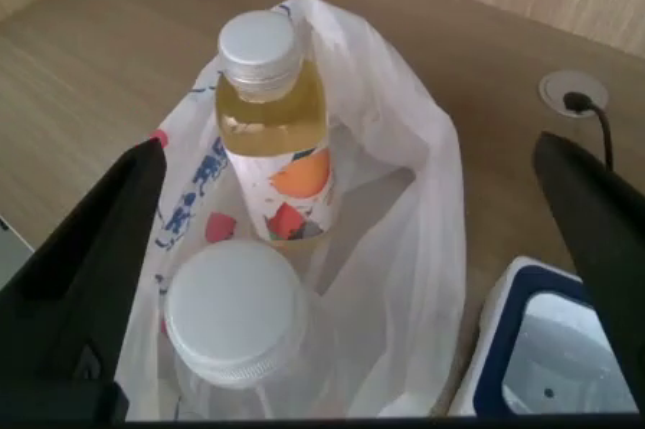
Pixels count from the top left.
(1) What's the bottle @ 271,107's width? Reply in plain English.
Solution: That'd be about 2.4 inches.
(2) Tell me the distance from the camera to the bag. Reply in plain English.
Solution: I'd estimate 12.7 inches.
